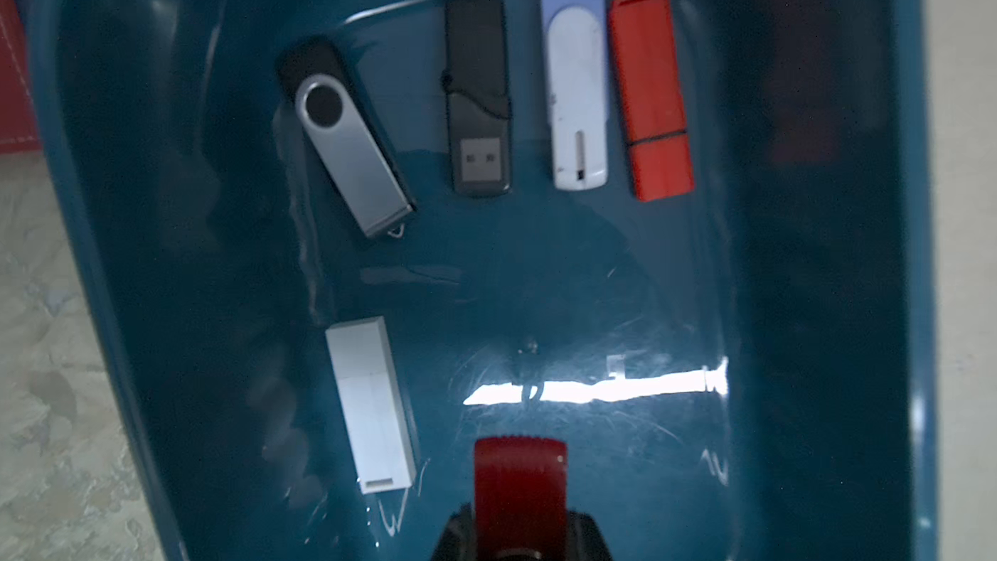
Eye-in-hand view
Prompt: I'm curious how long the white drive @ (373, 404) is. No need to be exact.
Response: 56 mm.

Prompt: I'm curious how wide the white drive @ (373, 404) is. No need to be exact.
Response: 20 mm.

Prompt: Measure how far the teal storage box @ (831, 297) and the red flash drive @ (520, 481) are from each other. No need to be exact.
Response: 83 mm.

